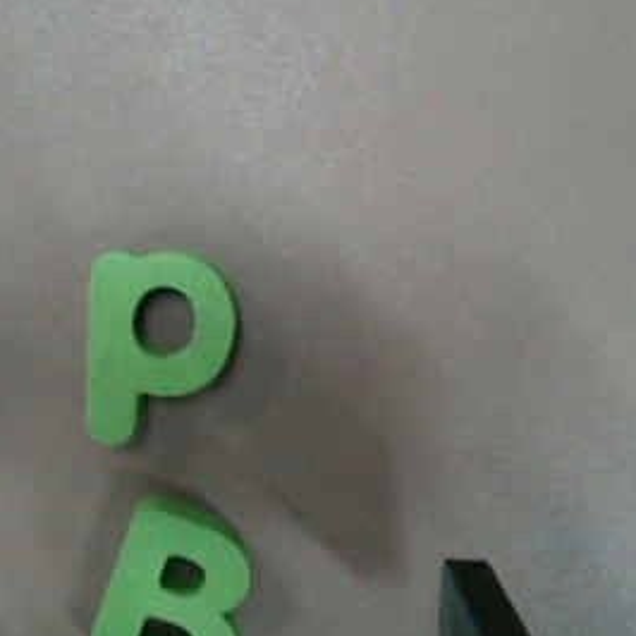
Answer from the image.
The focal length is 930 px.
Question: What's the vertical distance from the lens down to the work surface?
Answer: The camera is at 16.0cm.

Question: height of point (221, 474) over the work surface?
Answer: Its height is 0.0cm.

